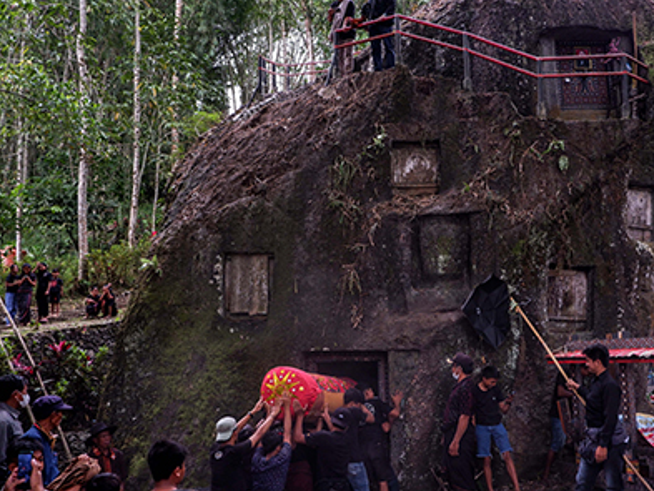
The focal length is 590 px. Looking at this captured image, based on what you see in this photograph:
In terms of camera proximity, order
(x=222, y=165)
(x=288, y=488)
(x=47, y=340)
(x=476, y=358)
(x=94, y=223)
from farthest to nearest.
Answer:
(x=94, y=223)
(x=47, y=340)
(x=222, y=165)
(x=476, y=358)
(x=288, y=488)

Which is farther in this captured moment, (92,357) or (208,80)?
(208,80)

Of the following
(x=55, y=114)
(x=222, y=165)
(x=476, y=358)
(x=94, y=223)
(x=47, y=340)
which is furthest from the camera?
(x=94, y=223)

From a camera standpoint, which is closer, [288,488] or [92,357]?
[288,488]

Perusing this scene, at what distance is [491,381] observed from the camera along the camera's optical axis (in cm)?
763

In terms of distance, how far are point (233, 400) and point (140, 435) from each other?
146 cm

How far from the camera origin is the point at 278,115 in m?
11.8

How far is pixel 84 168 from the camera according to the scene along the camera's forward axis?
19510 millimetres

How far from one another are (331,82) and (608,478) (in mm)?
8564

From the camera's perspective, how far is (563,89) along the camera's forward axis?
40.6ft

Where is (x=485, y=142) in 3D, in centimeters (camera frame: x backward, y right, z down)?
(-1042, 282, -183)

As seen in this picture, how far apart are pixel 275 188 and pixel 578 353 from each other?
18.2 feet

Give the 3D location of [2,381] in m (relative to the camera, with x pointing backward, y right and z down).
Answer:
(-5.94, -3.02, 1.30)

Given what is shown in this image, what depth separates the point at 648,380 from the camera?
28.3ft

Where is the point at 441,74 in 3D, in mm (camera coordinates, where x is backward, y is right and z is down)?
(-12939, 2517, -3715)

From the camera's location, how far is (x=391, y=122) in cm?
1052

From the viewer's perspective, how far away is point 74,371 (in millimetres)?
13338

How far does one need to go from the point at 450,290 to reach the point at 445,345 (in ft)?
3.32

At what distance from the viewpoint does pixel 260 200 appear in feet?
33.5

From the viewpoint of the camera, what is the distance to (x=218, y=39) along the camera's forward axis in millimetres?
28327

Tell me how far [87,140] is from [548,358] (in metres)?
13.9

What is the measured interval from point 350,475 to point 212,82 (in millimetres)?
24211

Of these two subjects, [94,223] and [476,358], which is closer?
[476,358]
